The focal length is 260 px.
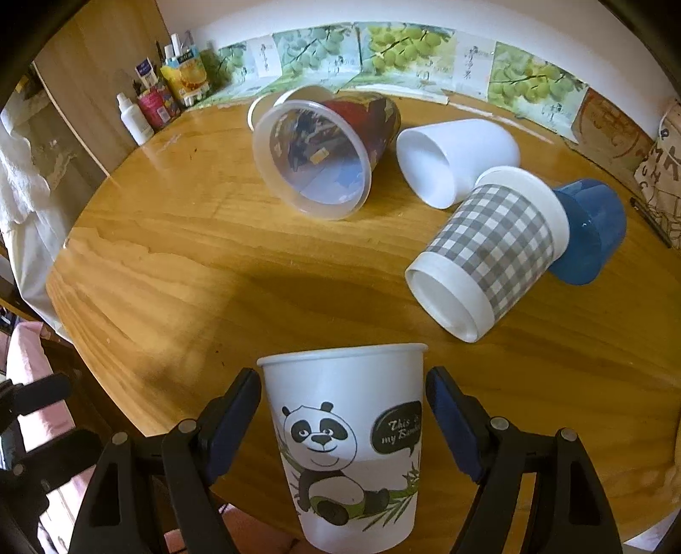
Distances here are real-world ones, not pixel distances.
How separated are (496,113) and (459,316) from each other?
1.077ft

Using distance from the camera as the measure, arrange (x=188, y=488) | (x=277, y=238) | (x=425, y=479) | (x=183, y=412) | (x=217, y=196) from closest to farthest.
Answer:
(x=188, y=488) < (x=425, y=479) < (x=183, y=412) < (x=277, y=238) < (x=217, y=196)

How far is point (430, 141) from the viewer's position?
14.1 centimetres

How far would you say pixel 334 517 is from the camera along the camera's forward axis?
7.0cm

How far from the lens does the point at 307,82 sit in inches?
12.38

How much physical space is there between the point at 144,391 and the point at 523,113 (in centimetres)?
55.7

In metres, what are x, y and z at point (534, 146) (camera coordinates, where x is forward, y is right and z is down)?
(0.214, 0.230, -0.187)

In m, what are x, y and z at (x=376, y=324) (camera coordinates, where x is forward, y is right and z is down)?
(0.154, 0.018, 0.014)

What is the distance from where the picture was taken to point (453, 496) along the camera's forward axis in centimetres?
10.9

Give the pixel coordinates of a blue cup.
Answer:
[590,230]

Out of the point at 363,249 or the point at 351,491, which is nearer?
the point at 351,491

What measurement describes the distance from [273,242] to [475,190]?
5.54 inches

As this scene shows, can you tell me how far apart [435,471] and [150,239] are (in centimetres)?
31.0

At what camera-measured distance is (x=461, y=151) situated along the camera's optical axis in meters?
0.137

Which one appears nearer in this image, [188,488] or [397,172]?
[188,488]

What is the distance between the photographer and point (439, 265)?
4.35 inches

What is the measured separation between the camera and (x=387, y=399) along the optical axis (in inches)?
3.10

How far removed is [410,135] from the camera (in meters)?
0.153
